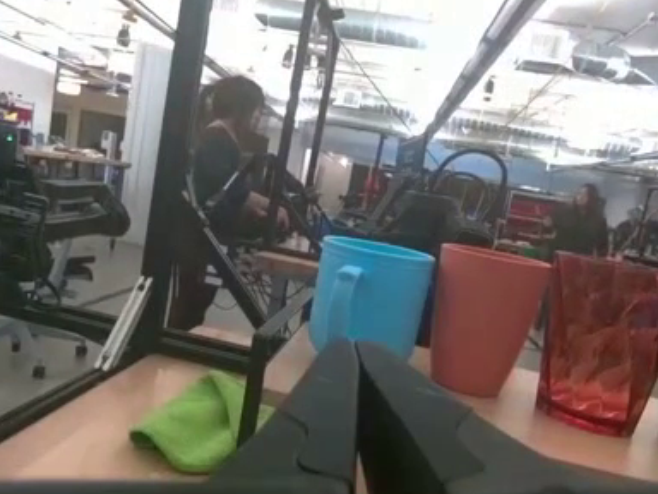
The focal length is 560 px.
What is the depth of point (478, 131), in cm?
491.4
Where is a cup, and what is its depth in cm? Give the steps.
Location: (490, 282)
Opposite edges: (469, 393), (497, 253)
Apparent size = √((497 - 469)² + (393 - 253)²) = 143 px
Real size ≈ 10.7 cm
Distance = focal length × real size / apparent size = 560 × 10.7 / 143 = 41.9 cm
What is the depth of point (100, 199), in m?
0.928
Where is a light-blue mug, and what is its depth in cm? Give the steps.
Location: (372, 273)
Opposite edges: (316, 290), (422, 309)
Apparent size = √((422 - 316)² + (309 - 290)²) = 108 px
Real size ≈ 7.9 cm
Distance = focal length × real size / apparent size = 560 × 7.9 / 108 = 41.0 cm
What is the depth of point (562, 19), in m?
4.580
